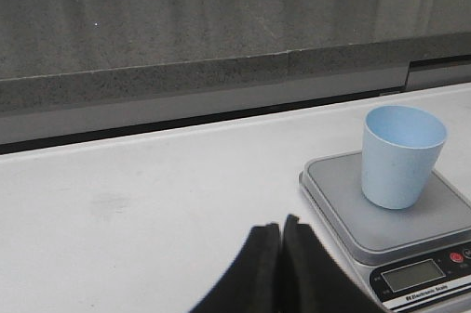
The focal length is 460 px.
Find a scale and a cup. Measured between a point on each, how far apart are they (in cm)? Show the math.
Scale: pixel (424, 258), depth ~ 41.9 cm
Cup: pixel (404, 136), depth ~ 46.2 cm
Offset across the image ~ 11.3 cm
Depth offset = 46.2 - 41.9 = 4.3 cm
Total distance = sqrt(offset across the image**2 + depth offset**2) = sqrt(11.3**2 + 4.3**2) = 12.1 cm
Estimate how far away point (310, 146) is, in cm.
59.8
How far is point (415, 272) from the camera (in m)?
0.406
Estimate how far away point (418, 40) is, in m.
0.685
